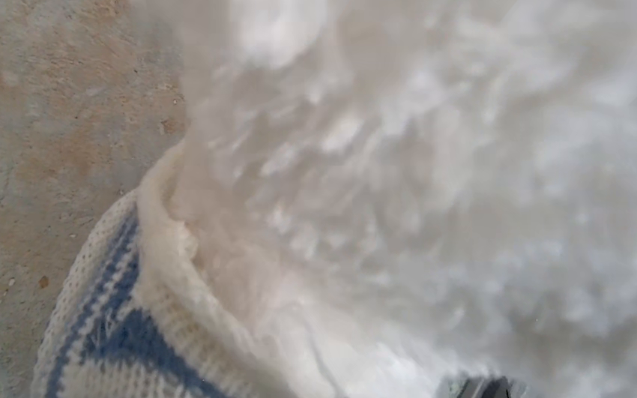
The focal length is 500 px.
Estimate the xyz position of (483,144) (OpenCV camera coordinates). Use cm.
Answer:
(1.8, -0.6, 6.2)

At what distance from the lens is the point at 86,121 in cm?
18.5

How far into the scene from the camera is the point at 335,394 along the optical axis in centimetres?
9.3

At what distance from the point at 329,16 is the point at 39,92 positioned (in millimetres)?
156

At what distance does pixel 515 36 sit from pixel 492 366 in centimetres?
5.4

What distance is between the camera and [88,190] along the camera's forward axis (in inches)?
7.26

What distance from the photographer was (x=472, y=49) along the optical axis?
0.185ft

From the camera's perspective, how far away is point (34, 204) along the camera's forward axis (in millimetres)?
165

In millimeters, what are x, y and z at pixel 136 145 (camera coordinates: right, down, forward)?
(-80, -21, 206)

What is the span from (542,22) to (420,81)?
0.041 feet

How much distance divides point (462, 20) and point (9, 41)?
0.549 feet

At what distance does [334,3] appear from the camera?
2.13 inches

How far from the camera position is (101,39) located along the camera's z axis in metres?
0.194

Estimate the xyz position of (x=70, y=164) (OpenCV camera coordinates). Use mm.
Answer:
(-96, -12, 178)

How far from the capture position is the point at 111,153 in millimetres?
194

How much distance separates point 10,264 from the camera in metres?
0.156

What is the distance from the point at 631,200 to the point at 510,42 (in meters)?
0.024
